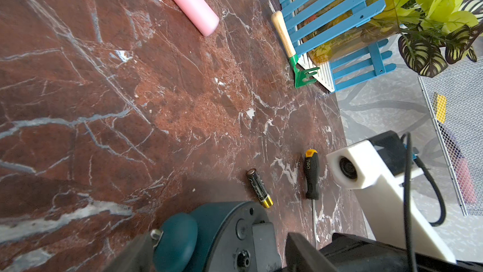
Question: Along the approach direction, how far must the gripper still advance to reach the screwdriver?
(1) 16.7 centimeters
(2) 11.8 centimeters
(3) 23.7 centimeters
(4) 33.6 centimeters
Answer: (3) 23.7 centimeters

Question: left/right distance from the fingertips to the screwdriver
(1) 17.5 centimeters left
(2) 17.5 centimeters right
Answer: (2) 17.5 centimeters right

